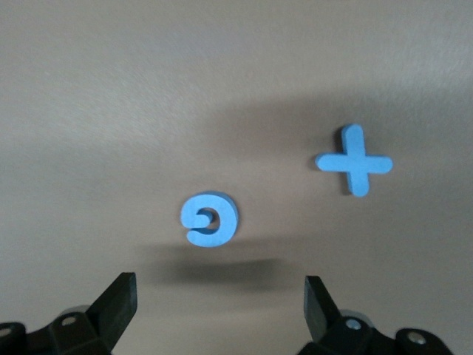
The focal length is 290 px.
Give the two-axis move, ignoring depth, that centers the gripper on the curled blue letter located at (196,216). [centimetres] Digits only. Count left and down as positive.
(1.4, -4.2)

